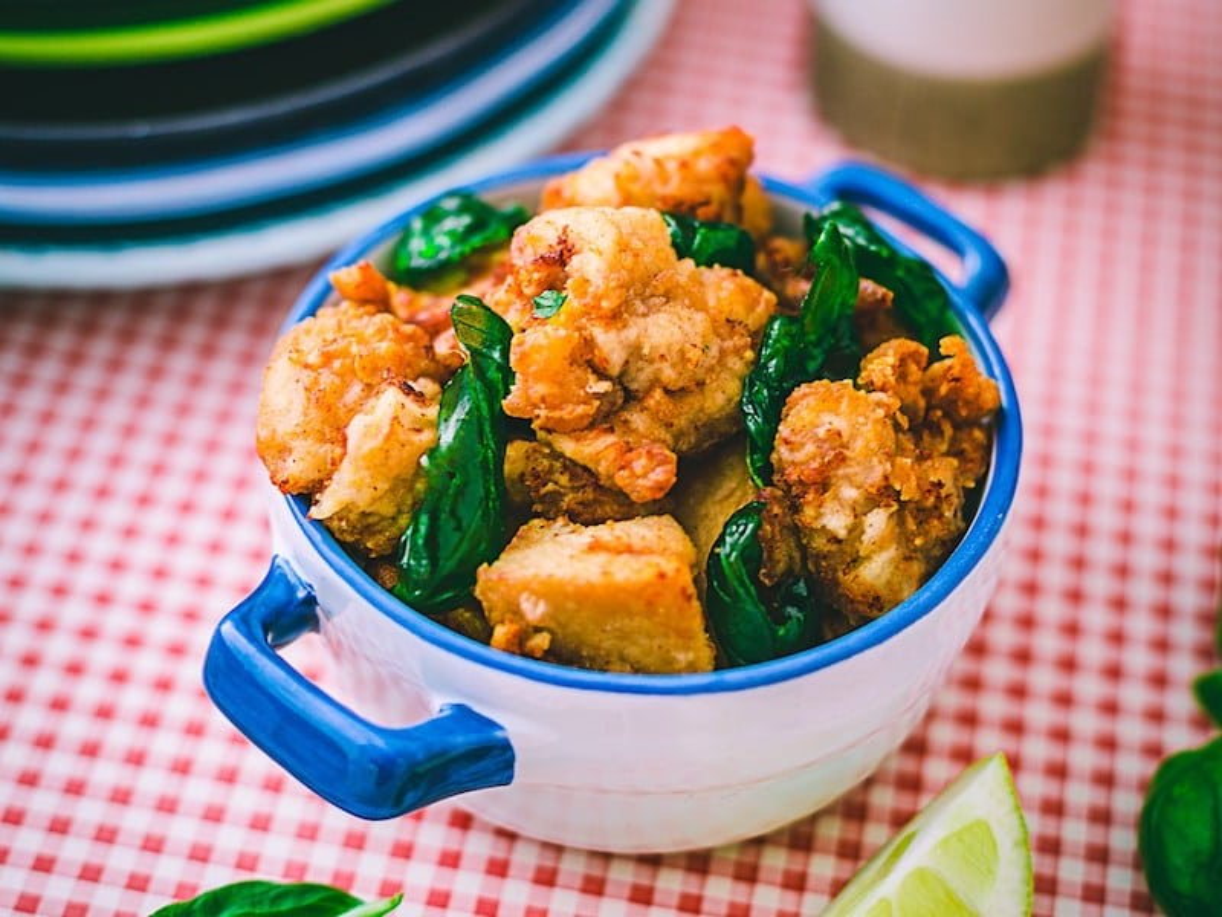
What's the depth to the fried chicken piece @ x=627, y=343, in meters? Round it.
0.41 m
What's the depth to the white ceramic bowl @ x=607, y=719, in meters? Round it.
0.39 m
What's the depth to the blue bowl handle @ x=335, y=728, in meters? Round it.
0.39 m
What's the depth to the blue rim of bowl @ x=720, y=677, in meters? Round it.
0.39 m
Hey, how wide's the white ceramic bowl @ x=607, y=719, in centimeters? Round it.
13 cm
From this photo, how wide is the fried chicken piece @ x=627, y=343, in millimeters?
49 mm
